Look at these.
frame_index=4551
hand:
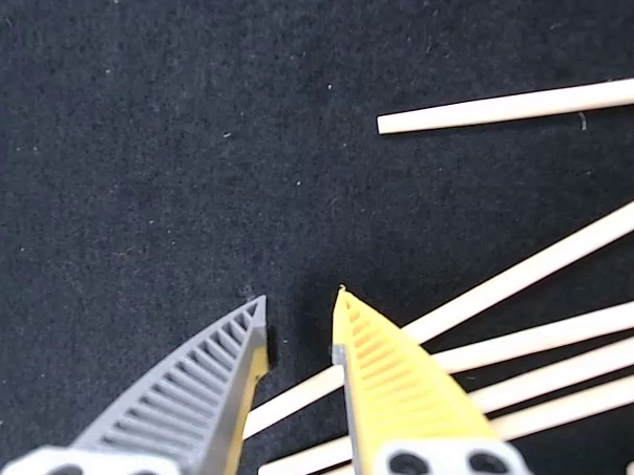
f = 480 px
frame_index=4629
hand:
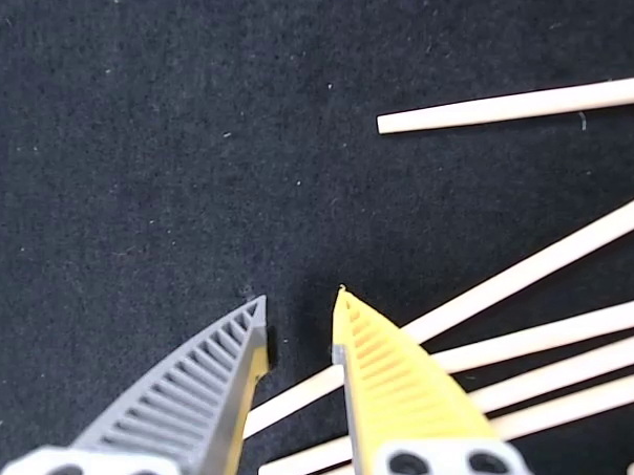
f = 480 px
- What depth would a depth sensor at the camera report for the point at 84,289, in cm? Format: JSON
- {"estimate_cm": 14.1}
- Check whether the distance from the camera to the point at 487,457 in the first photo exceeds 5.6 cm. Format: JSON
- {"estimate": true}
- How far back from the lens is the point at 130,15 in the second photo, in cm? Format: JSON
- {"estimate_cm": 13.9}
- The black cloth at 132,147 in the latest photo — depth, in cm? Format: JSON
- {"estimate_cm": 13.9}
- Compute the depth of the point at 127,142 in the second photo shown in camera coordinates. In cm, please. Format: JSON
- {"estimate_cm": 13.9}
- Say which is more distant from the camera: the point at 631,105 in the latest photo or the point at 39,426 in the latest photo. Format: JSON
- {"estimate": "point at 39,426 in the latest photo"}
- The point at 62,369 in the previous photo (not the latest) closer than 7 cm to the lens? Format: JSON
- {"estimate": false}
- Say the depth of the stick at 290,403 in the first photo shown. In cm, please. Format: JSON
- {"estimate_cm": 13.5}
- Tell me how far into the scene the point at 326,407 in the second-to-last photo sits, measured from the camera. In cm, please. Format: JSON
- {"estimate_cm": 13.4}
